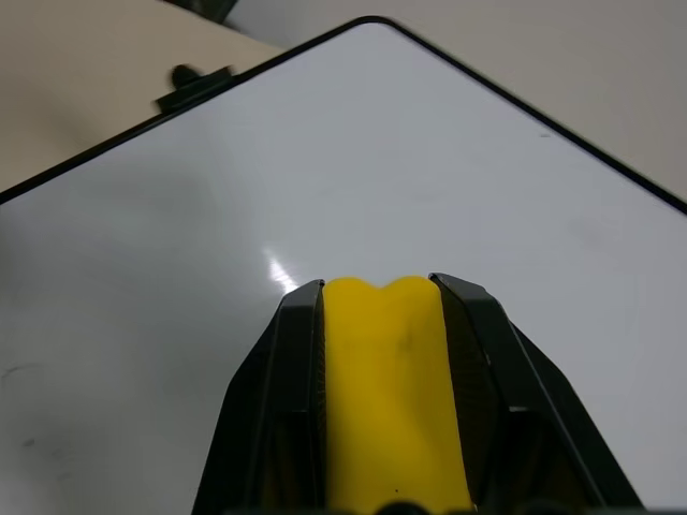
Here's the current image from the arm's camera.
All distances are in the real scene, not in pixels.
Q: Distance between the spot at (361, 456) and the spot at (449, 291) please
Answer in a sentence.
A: The Euclidean distance from the spot at (361, 456) to the spot at (449, 291) measures 3.8 centimetres.
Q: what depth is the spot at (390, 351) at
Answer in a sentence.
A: The range from the camera to the spot at (390, 351) is 8.8 centimetres.
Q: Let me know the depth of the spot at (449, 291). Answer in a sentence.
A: The spot at (449, 291) has a depth from the camera of 9.1 centimetres.
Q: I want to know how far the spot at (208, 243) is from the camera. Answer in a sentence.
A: The distance from the camera to the spot at (208, 243) is 11.8 centimetres.
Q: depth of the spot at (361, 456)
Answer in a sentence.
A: The distance between the lens and the spot at (361, 456) is 7.6 centimetres.
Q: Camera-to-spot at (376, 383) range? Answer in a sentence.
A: Relative to the camera, the spot at (376, 383) sits at a depth of 8.4 centimetres.
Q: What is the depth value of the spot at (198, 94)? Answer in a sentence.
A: Relative to the camera, the spot at (198, 94) sits at a depth of 14.4 centimetres.
